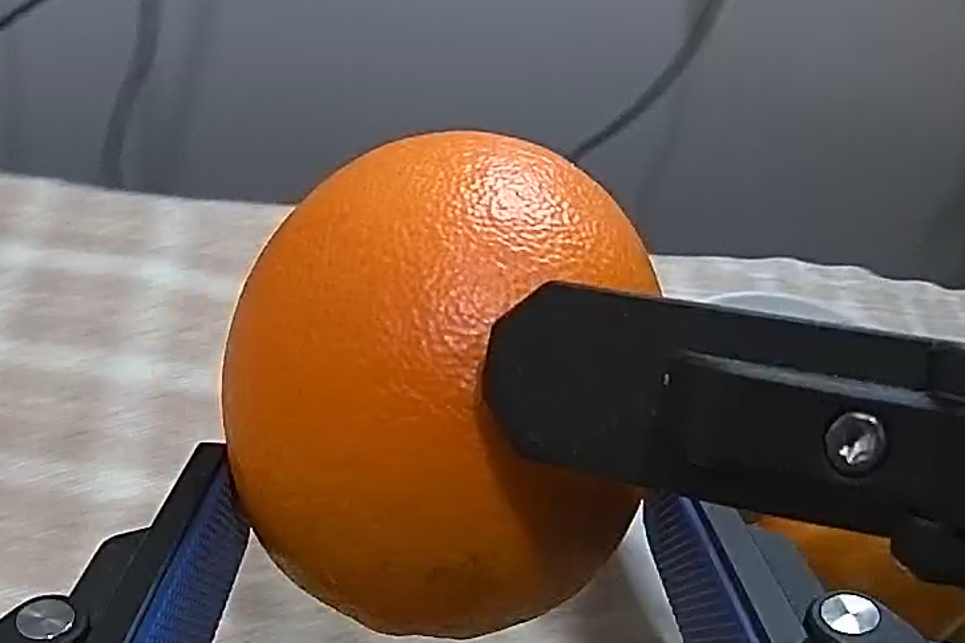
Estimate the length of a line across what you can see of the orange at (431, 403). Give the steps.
True size ≈ 7.0 cm
Edges: (409, 633), (459, 132)
Size in the image = √((459 − 409)² + (633 − 132)²) = 503 px
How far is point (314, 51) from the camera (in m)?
0.419
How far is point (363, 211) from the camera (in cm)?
10.6
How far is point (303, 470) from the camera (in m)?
0.099
